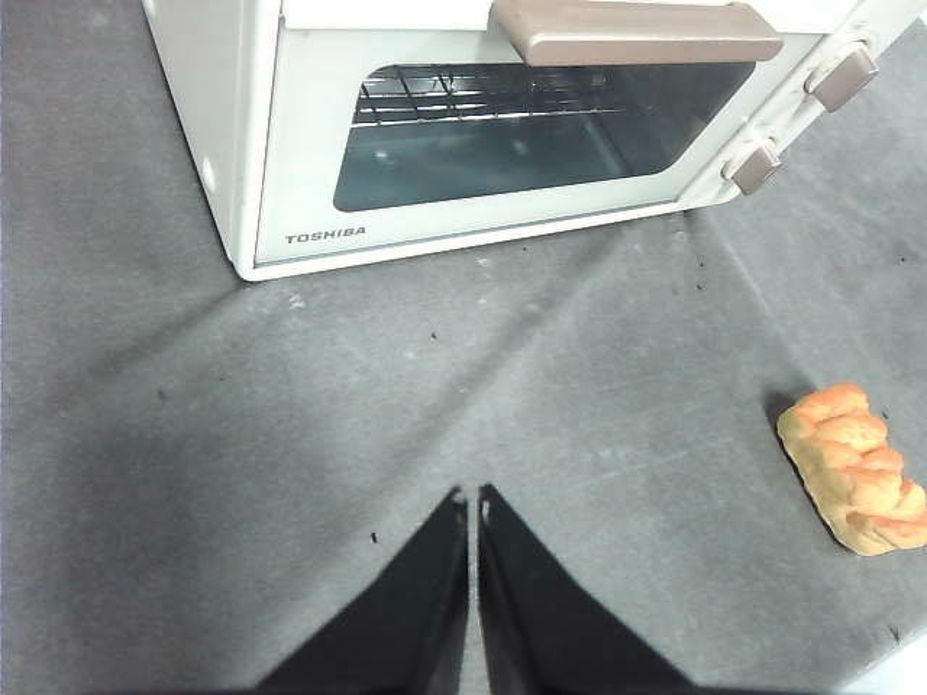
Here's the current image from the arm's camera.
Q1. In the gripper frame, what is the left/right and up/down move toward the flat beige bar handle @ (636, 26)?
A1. Right: 61 mm and up: 98 mm.

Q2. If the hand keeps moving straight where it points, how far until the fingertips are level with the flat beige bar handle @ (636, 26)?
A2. ~161 mm.

